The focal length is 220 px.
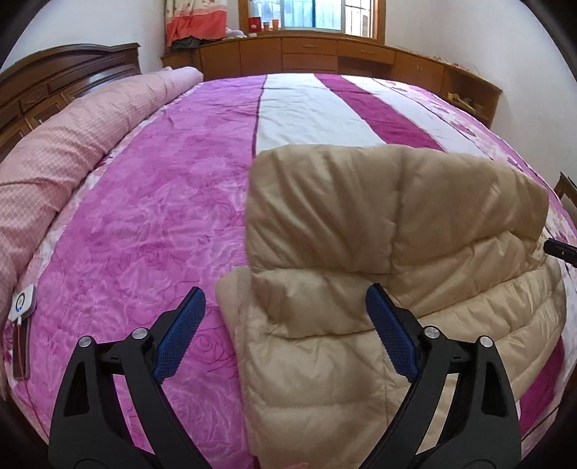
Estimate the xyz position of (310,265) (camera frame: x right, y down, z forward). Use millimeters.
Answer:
(18, 25, 156)

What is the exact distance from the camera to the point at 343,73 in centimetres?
168.6

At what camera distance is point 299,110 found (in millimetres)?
557

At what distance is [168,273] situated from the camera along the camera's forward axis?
23.1 cm

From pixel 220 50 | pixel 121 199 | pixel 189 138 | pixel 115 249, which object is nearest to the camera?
pixel 115 249

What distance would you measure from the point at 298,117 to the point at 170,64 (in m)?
1.924

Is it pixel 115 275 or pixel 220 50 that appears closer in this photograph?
pixel 115 275

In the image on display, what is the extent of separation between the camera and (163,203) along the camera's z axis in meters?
0.312

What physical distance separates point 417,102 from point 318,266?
1008mm

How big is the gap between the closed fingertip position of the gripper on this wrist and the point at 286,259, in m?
0.028

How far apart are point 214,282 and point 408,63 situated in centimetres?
244.6

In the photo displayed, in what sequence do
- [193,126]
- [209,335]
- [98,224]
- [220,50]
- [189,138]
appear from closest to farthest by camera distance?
[209,335], [98,224], [189,138], [193,126], [220,50]

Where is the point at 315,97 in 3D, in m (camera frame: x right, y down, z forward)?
(0.106, -0.469, 0.669)

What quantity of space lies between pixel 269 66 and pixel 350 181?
2062mm

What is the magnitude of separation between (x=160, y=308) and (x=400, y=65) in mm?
2502

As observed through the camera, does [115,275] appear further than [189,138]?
No

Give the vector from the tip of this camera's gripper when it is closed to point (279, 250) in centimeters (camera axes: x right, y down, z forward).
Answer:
(-0.4, -2.1, 2.3)

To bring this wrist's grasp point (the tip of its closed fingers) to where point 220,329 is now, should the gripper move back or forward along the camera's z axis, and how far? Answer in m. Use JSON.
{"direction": "forward", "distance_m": 0.055}

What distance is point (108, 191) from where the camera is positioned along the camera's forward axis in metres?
0.352

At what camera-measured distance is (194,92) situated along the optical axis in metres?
0.939

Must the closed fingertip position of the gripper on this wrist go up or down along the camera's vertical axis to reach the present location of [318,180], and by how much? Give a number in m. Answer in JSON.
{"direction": "up", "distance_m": 0.068}

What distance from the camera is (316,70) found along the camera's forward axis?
163.8 cm

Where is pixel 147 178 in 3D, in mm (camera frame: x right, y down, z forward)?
(-273, -104, 365)

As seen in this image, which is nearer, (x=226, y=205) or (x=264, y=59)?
(x=226, y=205)

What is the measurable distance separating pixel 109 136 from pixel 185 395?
26.90 inches

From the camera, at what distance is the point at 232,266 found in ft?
0.784

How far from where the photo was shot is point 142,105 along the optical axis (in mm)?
582
